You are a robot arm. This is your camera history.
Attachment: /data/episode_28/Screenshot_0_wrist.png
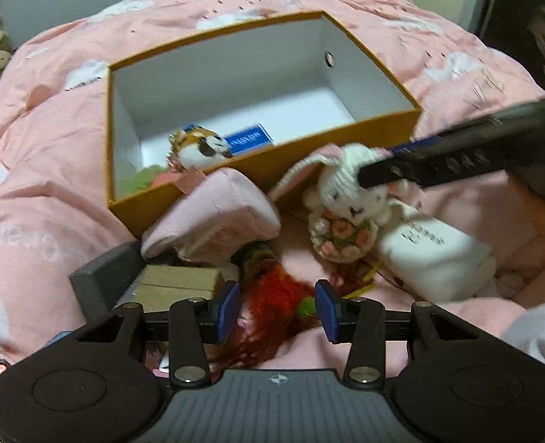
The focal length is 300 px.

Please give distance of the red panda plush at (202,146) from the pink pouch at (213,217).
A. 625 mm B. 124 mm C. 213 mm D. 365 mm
B
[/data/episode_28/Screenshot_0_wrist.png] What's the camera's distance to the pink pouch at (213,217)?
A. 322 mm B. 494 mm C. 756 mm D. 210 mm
D
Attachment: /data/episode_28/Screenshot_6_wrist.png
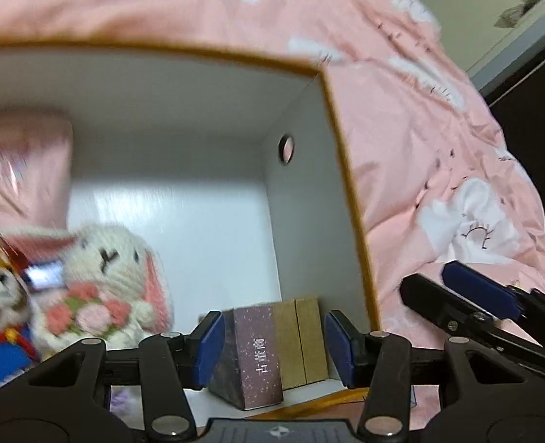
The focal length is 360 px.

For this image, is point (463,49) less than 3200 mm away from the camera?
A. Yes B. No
A
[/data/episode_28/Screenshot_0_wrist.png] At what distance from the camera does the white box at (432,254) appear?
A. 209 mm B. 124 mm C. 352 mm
A
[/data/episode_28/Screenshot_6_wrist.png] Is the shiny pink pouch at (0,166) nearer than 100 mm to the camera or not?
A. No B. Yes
A
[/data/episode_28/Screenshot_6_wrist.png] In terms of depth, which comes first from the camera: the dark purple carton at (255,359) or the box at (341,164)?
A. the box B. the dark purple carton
B
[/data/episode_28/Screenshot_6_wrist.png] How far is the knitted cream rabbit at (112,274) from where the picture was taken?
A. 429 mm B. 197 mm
B
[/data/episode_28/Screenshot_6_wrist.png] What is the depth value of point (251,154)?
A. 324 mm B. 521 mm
A
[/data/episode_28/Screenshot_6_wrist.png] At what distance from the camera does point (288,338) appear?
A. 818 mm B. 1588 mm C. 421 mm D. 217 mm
D
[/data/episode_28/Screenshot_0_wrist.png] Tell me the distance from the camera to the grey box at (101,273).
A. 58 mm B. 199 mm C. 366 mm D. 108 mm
B
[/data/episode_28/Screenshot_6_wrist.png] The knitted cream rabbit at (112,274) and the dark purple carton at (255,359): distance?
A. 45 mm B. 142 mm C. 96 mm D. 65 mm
C
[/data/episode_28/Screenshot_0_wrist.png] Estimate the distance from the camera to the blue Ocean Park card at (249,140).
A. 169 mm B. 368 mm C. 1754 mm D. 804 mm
B
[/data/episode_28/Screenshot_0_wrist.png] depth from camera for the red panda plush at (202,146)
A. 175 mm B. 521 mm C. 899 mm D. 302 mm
D
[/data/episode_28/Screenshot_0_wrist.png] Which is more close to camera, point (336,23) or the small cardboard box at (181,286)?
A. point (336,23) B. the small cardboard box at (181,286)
B
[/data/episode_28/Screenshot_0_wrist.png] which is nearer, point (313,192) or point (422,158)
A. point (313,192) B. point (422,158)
B
